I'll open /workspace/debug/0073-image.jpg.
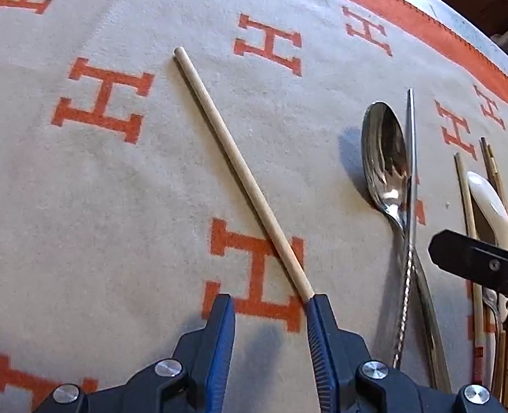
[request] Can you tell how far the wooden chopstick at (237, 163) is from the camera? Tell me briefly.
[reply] 6.5 inches or so.
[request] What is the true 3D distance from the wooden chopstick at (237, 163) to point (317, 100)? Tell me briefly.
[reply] roughly 3.0 inches
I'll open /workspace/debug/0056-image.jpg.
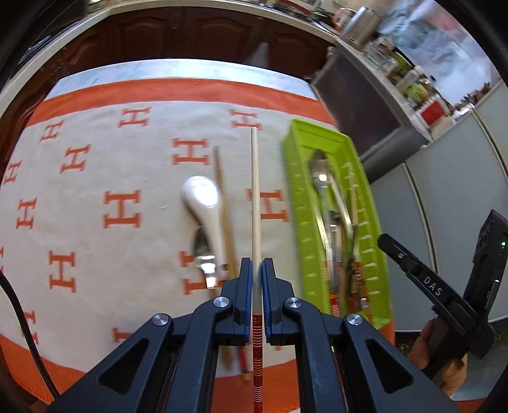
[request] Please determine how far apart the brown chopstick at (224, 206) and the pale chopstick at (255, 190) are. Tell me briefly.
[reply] Just about 3.1 inches.
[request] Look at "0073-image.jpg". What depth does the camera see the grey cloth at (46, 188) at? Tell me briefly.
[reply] About 5.3 inches from the camera.
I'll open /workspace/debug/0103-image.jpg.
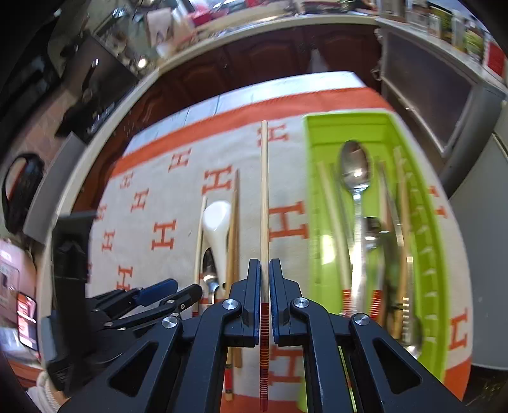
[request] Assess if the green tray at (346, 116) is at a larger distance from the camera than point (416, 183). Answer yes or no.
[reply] yes
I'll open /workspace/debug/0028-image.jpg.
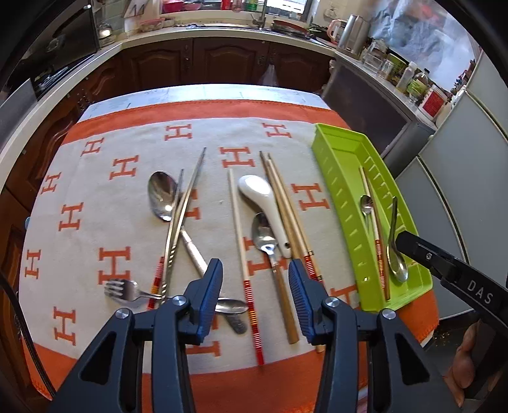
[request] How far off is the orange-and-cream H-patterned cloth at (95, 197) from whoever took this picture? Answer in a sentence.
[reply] It's 8.4 inches away.
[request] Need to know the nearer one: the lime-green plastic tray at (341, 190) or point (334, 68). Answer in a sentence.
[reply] It's the lime-green plastic tray at (341, 190).
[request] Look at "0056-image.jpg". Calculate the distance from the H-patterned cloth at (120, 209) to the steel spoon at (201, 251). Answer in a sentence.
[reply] I get 4.2 inches.
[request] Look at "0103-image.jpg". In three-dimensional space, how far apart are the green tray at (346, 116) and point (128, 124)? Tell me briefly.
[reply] Straight line: 30.5 inches.
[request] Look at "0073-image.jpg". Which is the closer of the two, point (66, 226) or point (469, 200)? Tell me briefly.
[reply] Point (66, 226).
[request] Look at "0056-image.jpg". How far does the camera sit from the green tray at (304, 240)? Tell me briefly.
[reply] 8.8 inches or so.
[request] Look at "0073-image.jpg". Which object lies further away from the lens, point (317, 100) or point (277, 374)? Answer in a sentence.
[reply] Point (317, 100) is farther.
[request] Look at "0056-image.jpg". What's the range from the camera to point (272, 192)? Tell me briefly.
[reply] 10.1 inches from the camera.
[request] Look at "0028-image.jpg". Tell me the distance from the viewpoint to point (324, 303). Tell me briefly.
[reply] 2.9 inches, roughly.
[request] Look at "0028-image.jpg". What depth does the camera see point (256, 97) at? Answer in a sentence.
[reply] It's about 16.1 inches away.
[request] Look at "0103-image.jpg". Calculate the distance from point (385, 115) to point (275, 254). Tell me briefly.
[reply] Approximately 8.8 inches.
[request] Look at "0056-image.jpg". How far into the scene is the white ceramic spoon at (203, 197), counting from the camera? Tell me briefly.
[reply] Somewhere near 8.0 inches.
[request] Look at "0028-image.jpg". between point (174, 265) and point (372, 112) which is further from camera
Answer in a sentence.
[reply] It's point (372, 112).
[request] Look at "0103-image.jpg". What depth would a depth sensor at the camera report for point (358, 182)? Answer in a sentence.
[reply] It's 7.5 inches away.
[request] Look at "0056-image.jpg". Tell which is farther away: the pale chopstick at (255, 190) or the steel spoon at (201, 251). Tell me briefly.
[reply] The steel spoon, by depth.
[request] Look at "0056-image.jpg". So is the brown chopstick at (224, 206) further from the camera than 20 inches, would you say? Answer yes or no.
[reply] no
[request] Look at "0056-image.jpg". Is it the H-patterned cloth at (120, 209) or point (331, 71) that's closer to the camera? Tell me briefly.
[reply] The H-patterned cloth at (120, 209), I think.
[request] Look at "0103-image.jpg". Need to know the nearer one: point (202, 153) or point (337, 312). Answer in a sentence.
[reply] Pretty sure it's point (337, 312).
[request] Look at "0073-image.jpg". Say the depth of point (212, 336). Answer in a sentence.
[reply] Its depth is about 3.8 inches.
